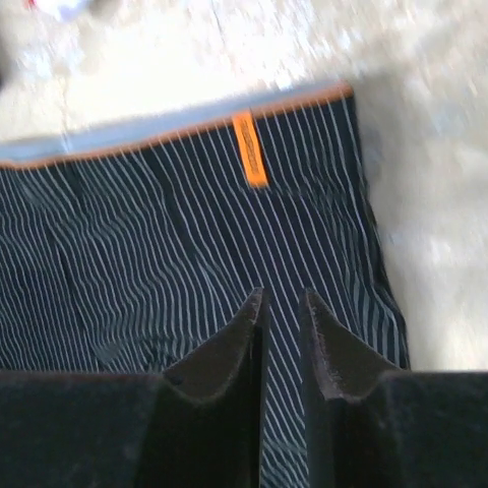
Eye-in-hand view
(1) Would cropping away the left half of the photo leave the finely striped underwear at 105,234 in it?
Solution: no
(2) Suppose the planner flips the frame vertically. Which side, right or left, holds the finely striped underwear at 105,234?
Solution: left
